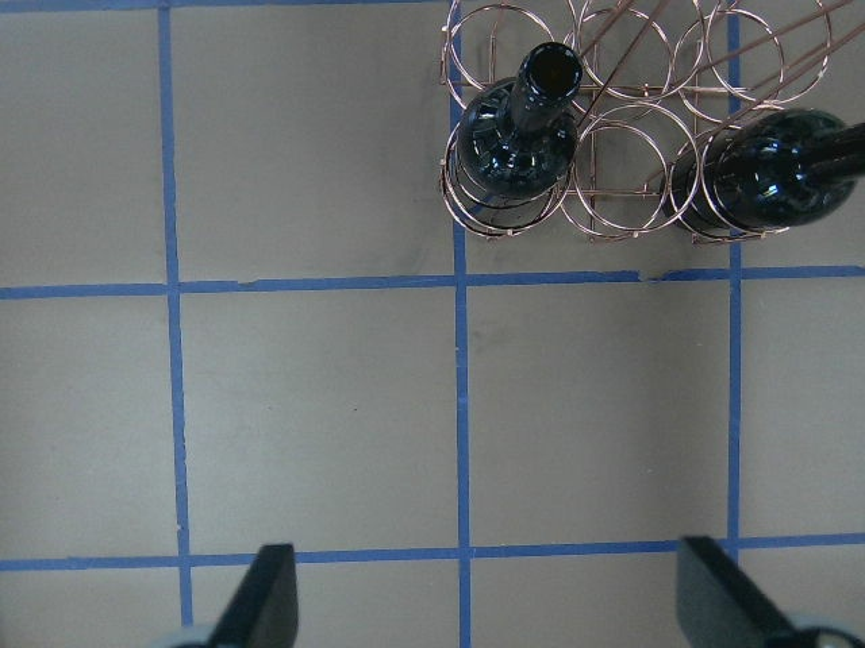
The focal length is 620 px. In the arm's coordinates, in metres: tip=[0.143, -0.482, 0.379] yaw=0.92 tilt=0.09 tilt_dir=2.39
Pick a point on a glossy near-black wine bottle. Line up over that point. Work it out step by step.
Glossy near-black wine bottle: pixel (788, 169)
Spot straight below the gripper: (447, 390)
Offset right in the image ~ 0.195 m
Offset up in the image ~ 0.143 m
Image right, in the arm's axes = (cos(yaw), sin(yaw)) = (cos(0.92), sin(0.92)) = (0.606, 0.796)
Image up, in the arm's axes = (-sin(yaw), cos(yaw)) = (-0.796, 0.606)
Move = offset right * image right + offset up * image up = 0.195 * (0.606, 0.796) + 0.143 * (-0.796, 0.606) = (0.004, 0.242) m
Goal = tip + move = (0.143, -0.482) + (0.004, 0.242) = (0.147, -0.240) m
Distance to move = sqrt(0.004**2 + 0.242**2) = 0.242 m
Already lined up (within 0.02 m)? 0.242 >= 0.02, so no
